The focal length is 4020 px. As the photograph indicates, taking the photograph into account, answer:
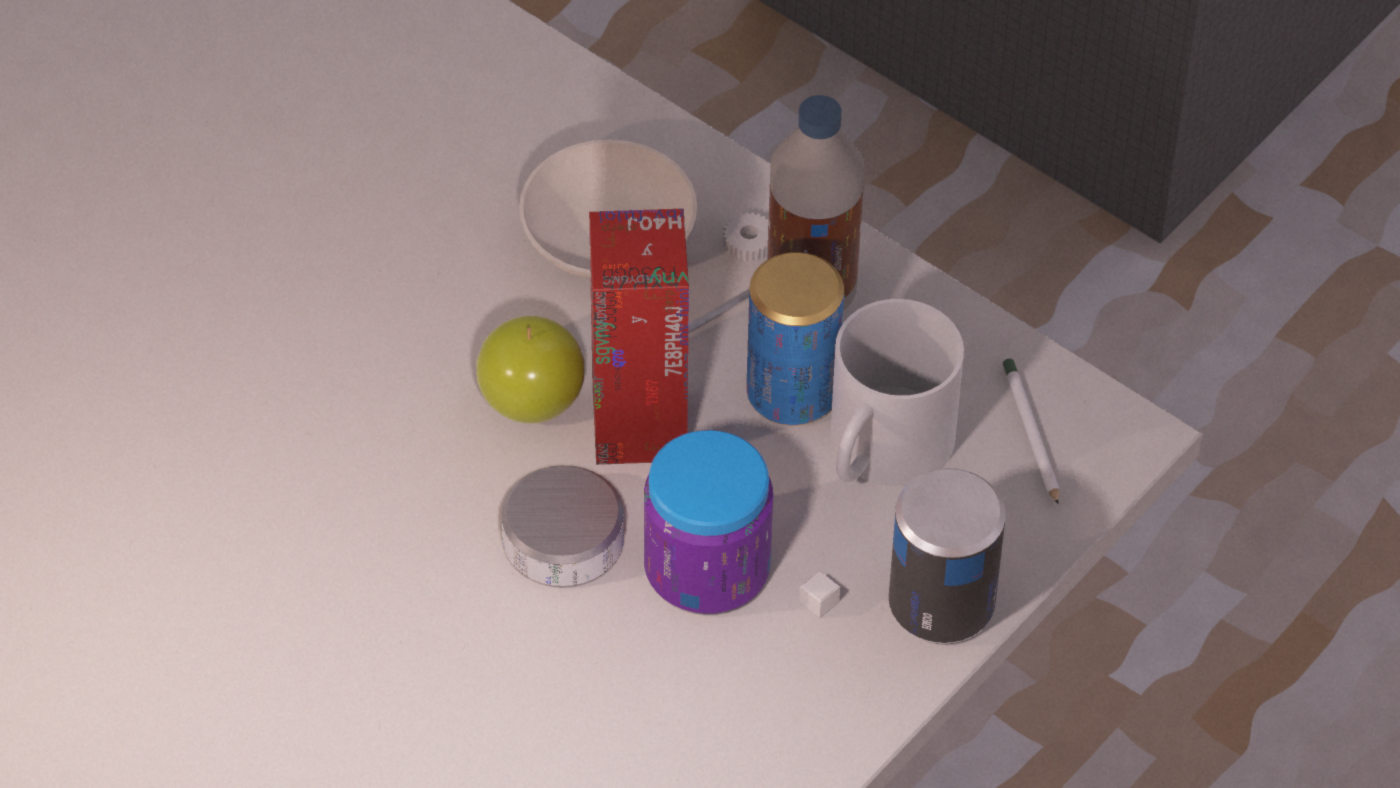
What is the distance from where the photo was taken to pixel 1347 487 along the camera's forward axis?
3807 mm

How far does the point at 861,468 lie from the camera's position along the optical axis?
282.1 centimetres

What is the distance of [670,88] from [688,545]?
1.464 m

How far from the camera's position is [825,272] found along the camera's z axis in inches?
110.49

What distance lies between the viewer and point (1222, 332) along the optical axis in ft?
12.868

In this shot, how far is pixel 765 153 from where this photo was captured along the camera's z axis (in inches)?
159.83

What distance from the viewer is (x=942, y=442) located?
9.279 feet

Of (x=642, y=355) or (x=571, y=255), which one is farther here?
(x=571, y=255)

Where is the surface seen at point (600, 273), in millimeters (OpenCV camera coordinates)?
(-67, -81, 2708)

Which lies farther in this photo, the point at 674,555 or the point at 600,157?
the point at 600,157

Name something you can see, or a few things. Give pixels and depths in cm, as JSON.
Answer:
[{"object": "bowl", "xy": [597, 187], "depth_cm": 300.3}]

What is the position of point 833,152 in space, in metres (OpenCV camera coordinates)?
(0.094, -0.169, 2.820)

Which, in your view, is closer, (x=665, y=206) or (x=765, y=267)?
(x=765, y=267)

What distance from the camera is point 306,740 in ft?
8.886

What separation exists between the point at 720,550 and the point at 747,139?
1408 millimetres

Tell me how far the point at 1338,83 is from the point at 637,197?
1.338m

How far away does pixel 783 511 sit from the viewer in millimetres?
2830

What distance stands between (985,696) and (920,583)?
96.5cm
